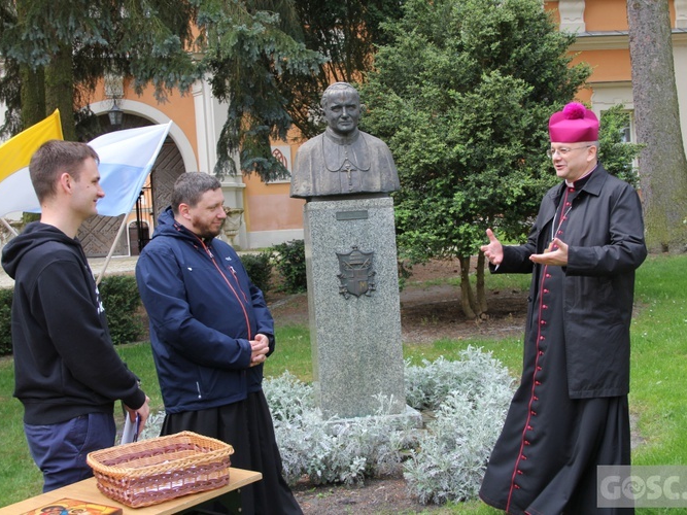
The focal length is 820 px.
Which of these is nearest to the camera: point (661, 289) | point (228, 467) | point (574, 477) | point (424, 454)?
point (228, 467)

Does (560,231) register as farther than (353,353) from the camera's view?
No

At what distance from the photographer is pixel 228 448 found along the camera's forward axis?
9.77ft

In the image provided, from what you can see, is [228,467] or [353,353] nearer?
[228,467]

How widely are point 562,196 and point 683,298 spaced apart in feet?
25.2

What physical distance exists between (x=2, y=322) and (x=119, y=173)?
4.69 m

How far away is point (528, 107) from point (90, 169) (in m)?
7.77

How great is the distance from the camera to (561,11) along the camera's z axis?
870 inches

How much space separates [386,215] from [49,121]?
3070 mm

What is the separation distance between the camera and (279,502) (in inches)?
166

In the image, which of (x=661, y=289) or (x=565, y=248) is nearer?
(x=565, y=248)

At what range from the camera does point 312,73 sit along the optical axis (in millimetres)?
12151

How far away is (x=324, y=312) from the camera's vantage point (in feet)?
19.4

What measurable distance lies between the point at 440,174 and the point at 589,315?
249 inches

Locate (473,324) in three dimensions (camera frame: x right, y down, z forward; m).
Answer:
(1.69, 0.88, 10.70)

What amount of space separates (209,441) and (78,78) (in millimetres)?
11247

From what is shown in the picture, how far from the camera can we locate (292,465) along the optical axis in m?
5.28

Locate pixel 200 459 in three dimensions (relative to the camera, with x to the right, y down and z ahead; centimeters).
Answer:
(-50, 71, 288)

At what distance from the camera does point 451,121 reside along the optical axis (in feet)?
32.3

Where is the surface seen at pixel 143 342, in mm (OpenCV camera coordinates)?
(-2763, 1175, 11414)

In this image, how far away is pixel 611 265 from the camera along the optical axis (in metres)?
3.59

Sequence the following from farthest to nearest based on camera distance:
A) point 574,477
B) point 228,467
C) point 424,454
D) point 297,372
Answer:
point 297,372 → point 424,454 → point 574,477 → point 228,467

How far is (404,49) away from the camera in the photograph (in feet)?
36.6
